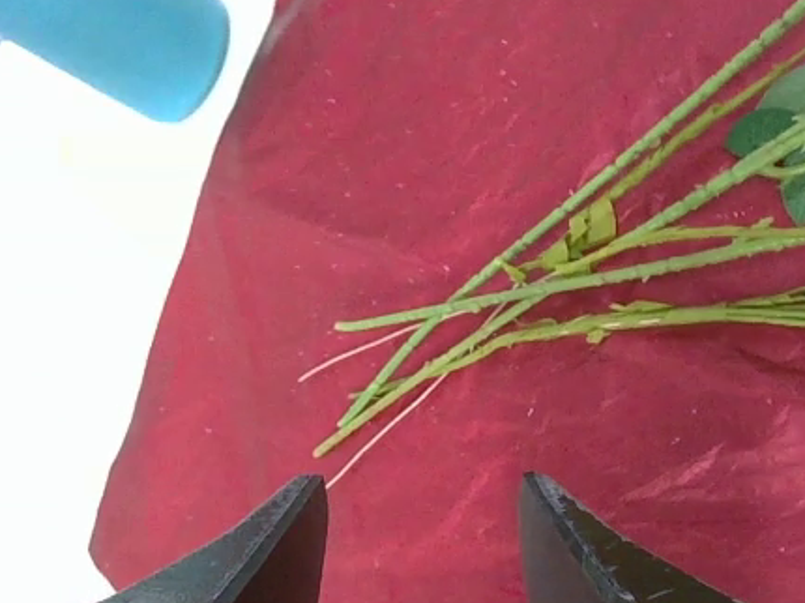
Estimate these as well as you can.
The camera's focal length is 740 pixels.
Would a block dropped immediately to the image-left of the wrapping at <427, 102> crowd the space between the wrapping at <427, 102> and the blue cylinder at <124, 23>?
yes

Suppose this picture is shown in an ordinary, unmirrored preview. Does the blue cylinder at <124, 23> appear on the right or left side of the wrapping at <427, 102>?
left

